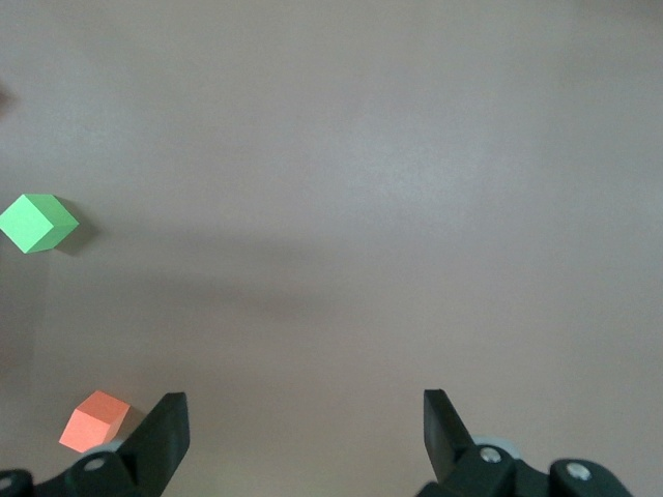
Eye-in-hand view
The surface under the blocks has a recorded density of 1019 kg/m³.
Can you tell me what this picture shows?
Two small blocks, one green and one orange, lie on a plain grey surface, with a black two-fingered gripper at the bottom edge.

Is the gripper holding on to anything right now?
No, its fingers are wide open with nothing gripped between them.

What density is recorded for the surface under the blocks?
1019 kg/m³

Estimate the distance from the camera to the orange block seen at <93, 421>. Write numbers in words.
sixty-one centimetres

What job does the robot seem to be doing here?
Possibly picking up or sorting blocks

